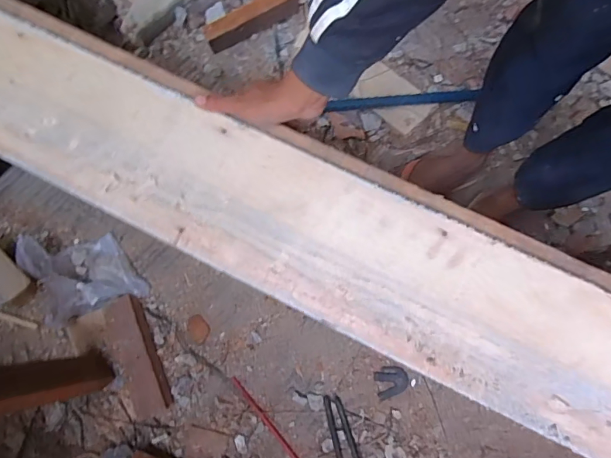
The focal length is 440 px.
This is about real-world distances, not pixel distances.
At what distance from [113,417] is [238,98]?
0.62 metres

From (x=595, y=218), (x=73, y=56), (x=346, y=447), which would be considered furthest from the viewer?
(x=595, y=218)

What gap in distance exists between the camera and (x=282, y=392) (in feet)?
2.63

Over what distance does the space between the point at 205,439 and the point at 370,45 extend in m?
0.70

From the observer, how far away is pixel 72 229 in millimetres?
833

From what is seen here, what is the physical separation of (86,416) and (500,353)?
699mm

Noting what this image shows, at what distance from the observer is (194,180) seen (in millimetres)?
464

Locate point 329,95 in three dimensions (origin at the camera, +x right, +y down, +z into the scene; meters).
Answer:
(0.023, -0.133, 0.446)

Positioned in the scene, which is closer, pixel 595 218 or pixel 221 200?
pixel 221 200

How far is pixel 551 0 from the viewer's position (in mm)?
508

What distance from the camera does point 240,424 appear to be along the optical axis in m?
0.79

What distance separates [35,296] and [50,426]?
23.5 centimetres

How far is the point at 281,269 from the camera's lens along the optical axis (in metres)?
0.45

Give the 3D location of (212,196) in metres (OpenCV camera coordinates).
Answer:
(-0.098, -0.034, 0.463)

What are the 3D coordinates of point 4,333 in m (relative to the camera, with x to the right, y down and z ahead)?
(-0.555, 0.192, 0.789)

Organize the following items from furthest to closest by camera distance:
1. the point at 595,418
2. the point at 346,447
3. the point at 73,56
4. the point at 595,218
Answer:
1. the point at 595,218
2. the point at 346,447
3. the point at 73,56
4. the point at 595,418

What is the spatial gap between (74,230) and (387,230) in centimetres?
65.0

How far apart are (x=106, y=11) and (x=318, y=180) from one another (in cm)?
174.2

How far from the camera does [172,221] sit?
451 millimetres

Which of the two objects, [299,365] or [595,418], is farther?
[299,365]

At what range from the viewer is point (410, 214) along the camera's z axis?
460 millimetres

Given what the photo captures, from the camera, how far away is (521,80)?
572 mm
